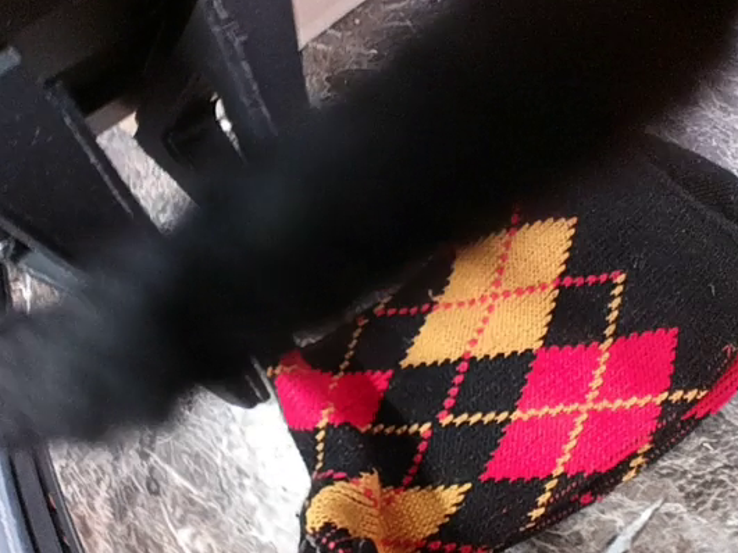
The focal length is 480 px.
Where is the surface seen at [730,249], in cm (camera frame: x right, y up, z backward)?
(7.7, 0.6, -8.2)

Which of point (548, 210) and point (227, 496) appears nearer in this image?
point (548, 210)

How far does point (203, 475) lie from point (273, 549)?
0.350 ft

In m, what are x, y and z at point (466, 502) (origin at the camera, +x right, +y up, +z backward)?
(0.022, -0.049, -0.095)

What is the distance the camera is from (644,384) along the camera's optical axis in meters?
0.086

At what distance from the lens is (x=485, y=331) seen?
10.5 cm

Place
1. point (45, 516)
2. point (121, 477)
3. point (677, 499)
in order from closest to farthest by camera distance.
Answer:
point (677, 499)
point (121, 477)
point (45, 516)

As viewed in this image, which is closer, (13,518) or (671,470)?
(671,470)

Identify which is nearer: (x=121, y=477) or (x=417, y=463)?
(x=417, y=463)

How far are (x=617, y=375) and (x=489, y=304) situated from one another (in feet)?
0.109

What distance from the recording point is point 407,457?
0.338 ft

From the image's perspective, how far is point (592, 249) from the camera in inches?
3.87

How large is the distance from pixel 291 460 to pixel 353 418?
31 mm

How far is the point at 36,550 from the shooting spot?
0.180m

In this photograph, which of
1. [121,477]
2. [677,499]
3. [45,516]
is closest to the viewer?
[677,499]

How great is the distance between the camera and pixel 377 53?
0.444 feet

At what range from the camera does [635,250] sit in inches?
3.66

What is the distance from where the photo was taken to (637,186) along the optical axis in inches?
3.75

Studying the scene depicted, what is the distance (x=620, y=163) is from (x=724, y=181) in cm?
2.6

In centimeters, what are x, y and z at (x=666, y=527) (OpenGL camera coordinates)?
(6.8, -5.5, -8.3)

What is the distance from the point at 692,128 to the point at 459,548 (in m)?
0.111

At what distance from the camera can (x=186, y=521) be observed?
14.1 cm
